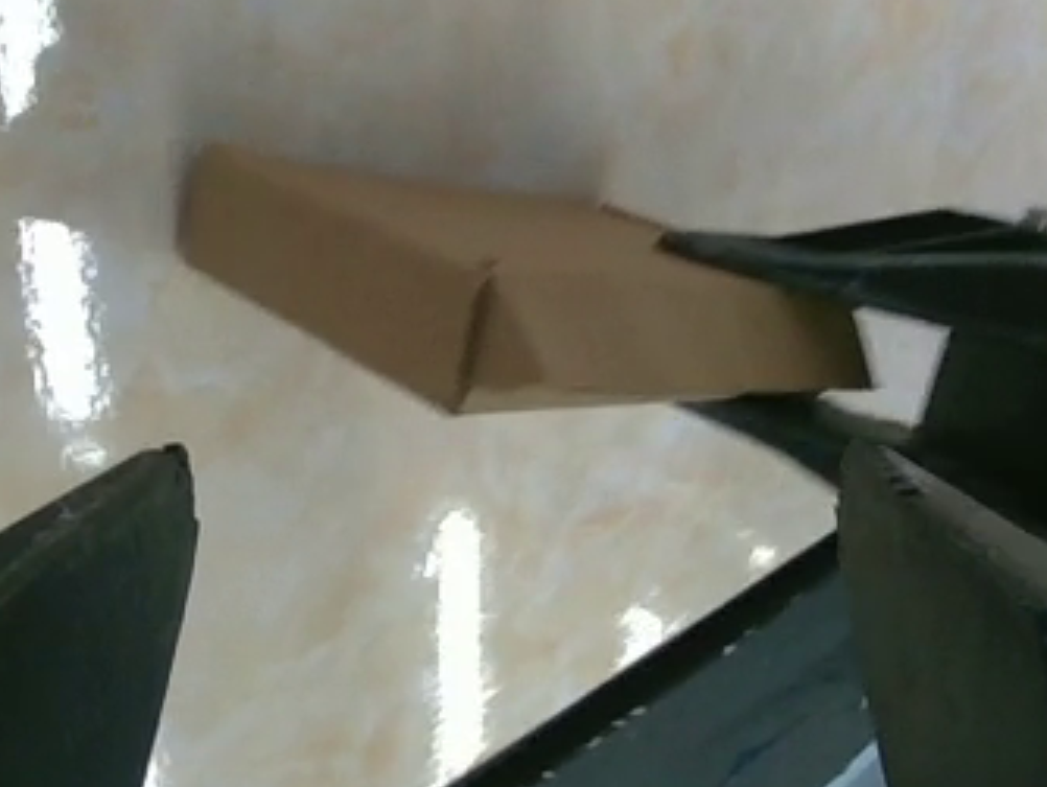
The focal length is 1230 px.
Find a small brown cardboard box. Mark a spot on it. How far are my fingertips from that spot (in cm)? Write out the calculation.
Where the fingertips would meet: pixel (509, 480), depth ~ 14.9 cm
Small brown cardboard box: pixel (490, 302), depth ~ 20.0 cm
Ahead = object depth - fingertip depth = 20.0 - 14.9 = 5.1 cm
Right of the fingertips ~ -0.3 cm
Down from the fingertips ~ -2.2 cm
Total distance = sqrt(ahead**2 + right**2 + down**2) = sqrt(5.1**2 + (-0.3)**2 + (-2.2)**2) = 5.6 cm
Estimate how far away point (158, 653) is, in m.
0.137
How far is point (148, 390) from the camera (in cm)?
25.9
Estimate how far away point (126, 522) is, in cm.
12.5
